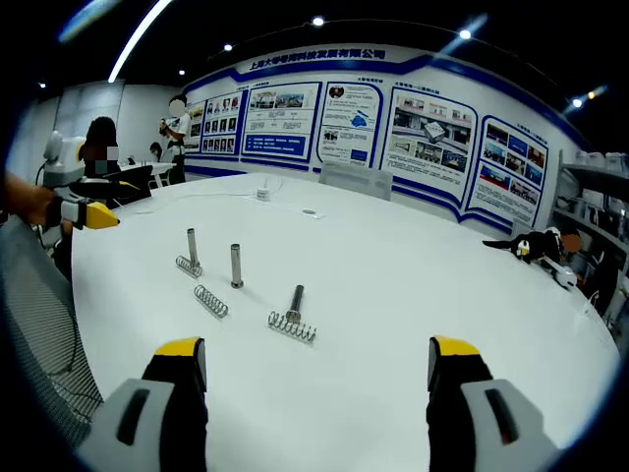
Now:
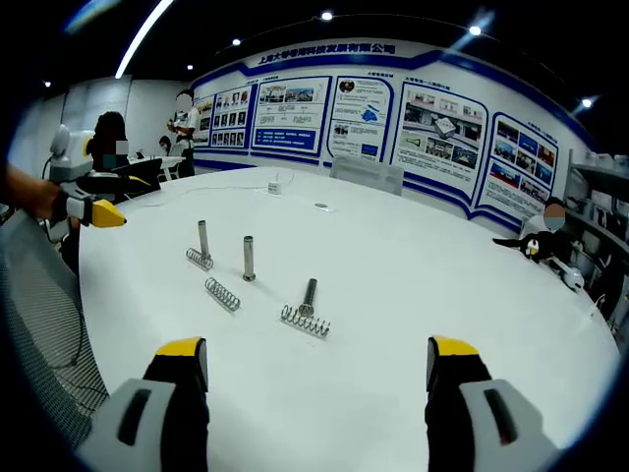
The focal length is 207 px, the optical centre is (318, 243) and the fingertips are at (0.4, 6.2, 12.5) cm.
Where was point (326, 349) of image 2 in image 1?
[317, 354]
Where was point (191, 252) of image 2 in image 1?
[180, 259]
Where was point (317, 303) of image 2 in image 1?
[304, 309]
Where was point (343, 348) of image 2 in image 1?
[333, 352]
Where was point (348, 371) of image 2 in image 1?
[336, 375]
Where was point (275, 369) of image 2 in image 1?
[264, 373]
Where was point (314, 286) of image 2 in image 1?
[301, 293]
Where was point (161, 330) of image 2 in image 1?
[155, 333]
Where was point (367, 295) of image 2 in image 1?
[354, 300]
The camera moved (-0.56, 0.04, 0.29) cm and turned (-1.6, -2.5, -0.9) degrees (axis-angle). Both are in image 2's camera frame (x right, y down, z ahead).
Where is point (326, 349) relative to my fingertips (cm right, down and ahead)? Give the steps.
Match in image 1: (317, 354)
Lens distortion: small
Without the rotation = (317, 354) rotated by (1.6, 2.5, 0.9) degrees = (324, 347)
Shift in x = 324 − 326 = -2 px, too small to triangulate
Depth ≈ 17.8 cm
Right of the camera ≈ 0.8 cm
Down from the camera ≈ 10.1 cm
Offset = (right, down, depth) − fingertips = (0.8, 10.1, 17.8) − (0.4, 6.2, 12.5) = (0.4, 3.9, 5.3) cm
If I closed now, would that point be between the fingertips? no
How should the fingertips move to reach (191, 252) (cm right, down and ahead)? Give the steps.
Match in image 1: (180, 259)
Lens distortion: too large to triangulate
Depth ≈ 27.2 cm
Right of the camera ≈ -19.3 cm
Down from the camera ≈ 1.3 cm
Offset = (right, down, depth) − fingertips = (-19.3, 1.3, 27.2) − (0.4, 6.2, 12.5) = (-19.7, -4.9, 14.7) cm
If I closed now, would that point be between the fingertips? no
